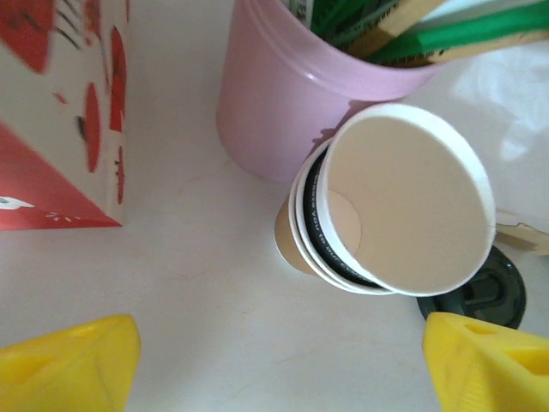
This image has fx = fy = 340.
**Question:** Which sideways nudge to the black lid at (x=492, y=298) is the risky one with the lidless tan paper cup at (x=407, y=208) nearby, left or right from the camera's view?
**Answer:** left

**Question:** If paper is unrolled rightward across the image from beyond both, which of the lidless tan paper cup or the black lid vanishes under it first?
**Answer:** the lidless tan paper cup

